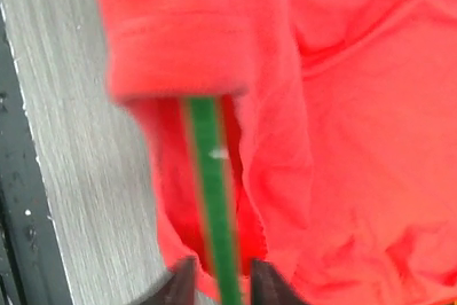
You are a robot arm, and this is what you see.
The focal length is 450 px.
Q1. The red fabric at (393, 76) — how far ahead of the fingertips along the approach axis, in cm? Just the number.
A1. 31.4

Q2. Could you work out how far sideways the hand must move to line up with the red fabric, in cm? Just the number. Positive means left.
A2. -16.1

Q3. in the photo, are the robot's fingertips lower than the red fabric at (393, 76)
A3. yes

